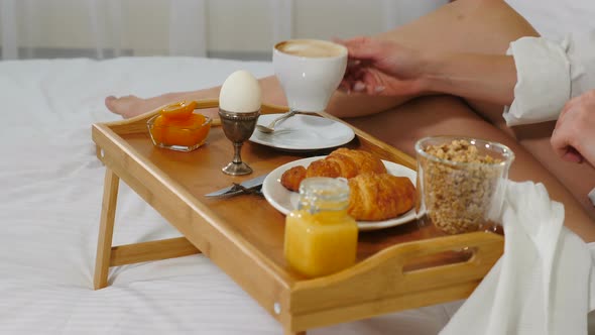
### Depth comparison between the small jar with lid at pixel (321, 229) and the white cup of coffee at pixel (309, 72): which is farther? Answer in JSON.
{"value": "white cup of coffee"}

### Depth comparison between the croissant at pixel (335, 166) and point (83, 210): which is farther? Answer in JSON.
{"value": "point (83, 210)"}

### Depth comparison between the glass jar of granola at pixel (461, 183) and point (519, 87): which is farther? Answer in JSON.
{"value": "point (519, 87)"}

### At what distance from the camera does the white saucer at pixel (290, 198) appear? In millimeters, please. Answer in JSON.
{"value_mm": 1405}

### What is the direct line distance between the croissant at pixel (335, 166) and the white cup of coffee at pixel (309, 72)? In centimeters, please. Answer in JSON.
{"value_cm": 15.6}

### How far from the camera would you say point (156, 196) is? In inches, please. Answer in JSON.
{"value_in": 57.2}

